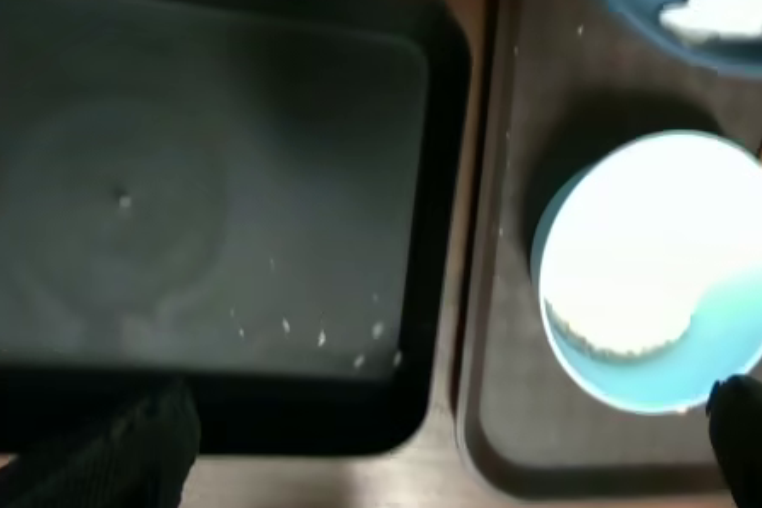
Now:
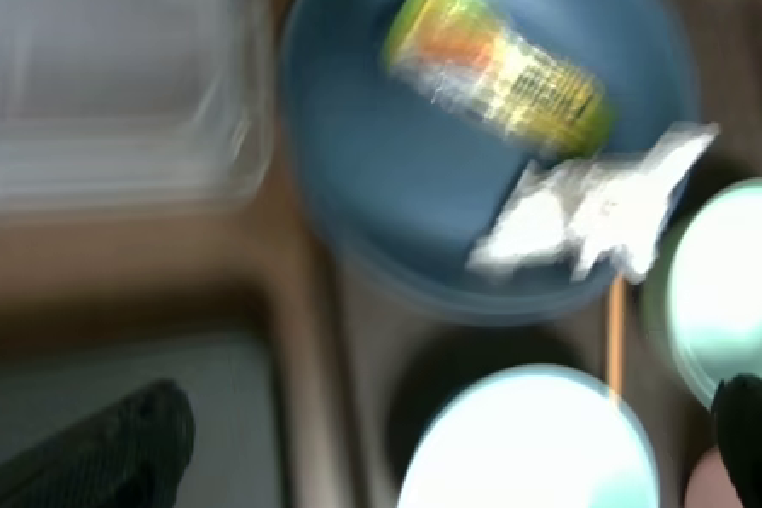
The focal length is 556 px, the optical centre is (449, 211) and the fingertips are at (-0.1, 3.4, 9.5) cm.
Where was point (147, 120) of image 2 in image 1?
out of view
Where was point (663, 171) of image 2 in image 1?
out of view
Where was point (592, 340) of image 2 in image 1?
[757, 130]
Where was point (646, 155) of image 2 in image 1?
out of view
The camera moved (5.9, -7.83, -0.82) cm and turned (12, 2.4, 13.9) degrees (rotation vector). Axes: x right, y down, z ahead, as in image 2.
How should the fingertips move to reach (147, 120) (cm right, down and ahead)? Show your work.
Same point in image 1: out of view, so can't triangulate
Depth by eye ≈ 26.1 cm
Right of the camera = (x − centre x) × depth ÷ focal length = (147 − 449) × 26.1 ÷ 556 = -14.2 cm
Down from the camera = (y − centre y) × depth ÷ focal length = (120 − 211) × 26.1 ÷ 556 = -4.3 cm
From the fingertips = (right, down, depth) − fingertips = (-14.2, -4.3, 26.1) − (-0.1, 3.4, 9.5) = (-14.1, -7.7, 16.6) cm
Is that point where the fingertips would close? no
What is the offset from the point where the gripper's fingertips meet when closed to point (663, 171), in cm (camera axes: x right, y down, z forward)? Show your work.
Same point in image 1: out of view, so can't triangulate
Depth by eye ≈ 23.6 cm
Right of the camera = (x − centre x) × depth ÷ focal length = (663 − 449) × 23.6 ÷ 556 = 9.1 cm
Down from the camera = (y − centre y) × depth ÷ focal length = (171 − 211) × 23.6 ÷ 556 = -1.7 cm
From the fingertips = (right, down, depth) − fingertips = (9.1, -1.7, 23.6) − (-0.1, 3.4, 9.5) = (9.2, -5.1, 14.1) cm
Is that point where the fingertips would close? no
